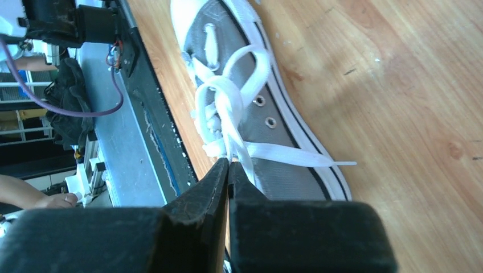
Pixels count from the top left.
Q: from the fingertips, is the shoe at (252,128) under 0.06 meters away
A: yes
